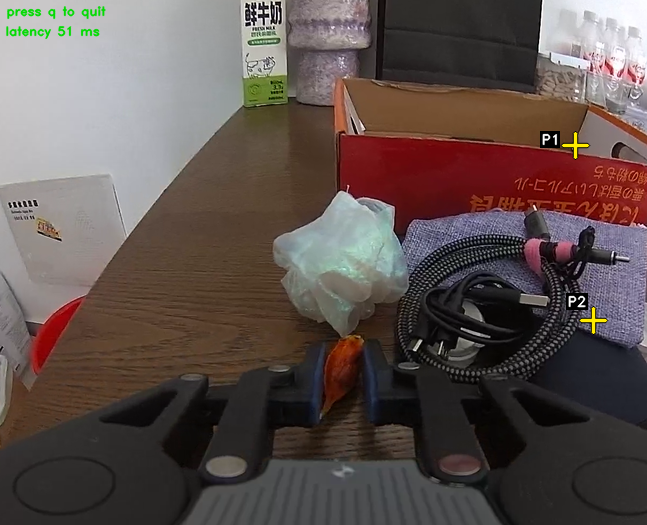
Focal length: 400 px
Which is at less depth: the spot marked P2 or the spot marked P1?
The spot marked P2.

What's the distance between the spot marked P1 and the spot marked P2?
~15.7 inches.

